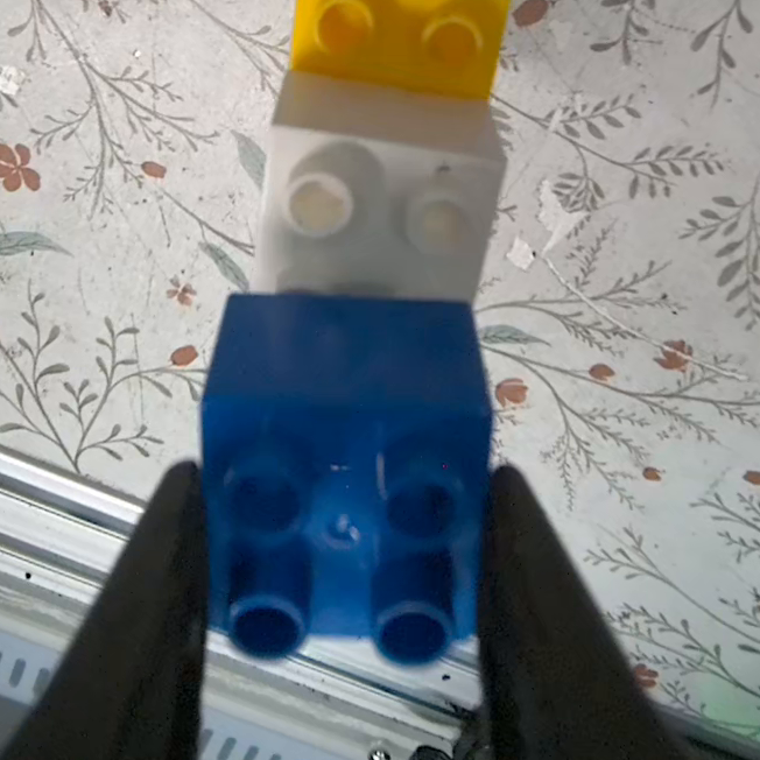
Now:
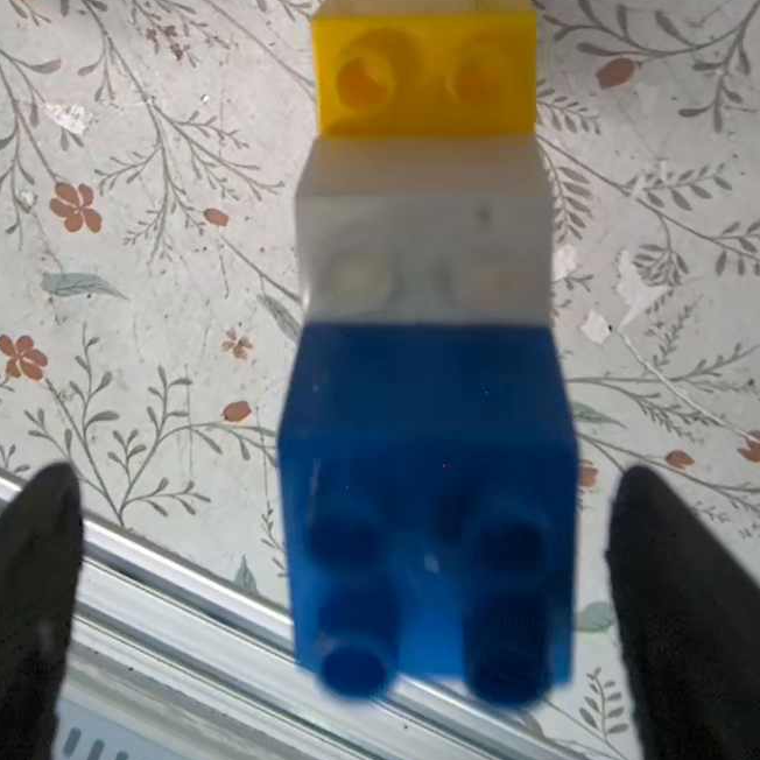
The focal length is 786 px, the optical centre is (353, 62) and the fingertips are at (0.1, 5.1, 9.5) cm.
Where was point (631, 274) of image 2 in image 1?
[551, 202]
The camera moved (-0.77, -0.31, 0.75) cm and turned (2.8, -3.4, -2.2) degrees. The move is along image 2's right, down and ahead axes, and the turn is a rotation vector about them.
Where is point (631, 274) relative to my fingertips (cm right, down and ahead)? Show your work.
In image 1: (551, 202)
Lens distortion: small
Without the rotation = (551, 202) rotated by (-2.8, 3.4, 2.2) degrees = (597, 253)
Parallax in x = 597 - 631 = -34 px
Pixels from centre = 597 - 353 = 244 px
Depth = (focal length * move right - pixels from centre * move ahead) / parallax = (786 * (-0.77) - 244 * 0.75) / (-34) = (-605.22 - 183) / (-34) = -788.22 / (-34) = 23.2 cm
Right of the camera: about 8.2 cm
Down from the camera: about 5.9 cm
Offset = (right, down, depth) - fingertips = (8.2, 5.9, 23.2) - (0.1, 5.1, 9.5) = (8.1, 0.8, 13.7) cm
Would closing now pinch that exact spot? no
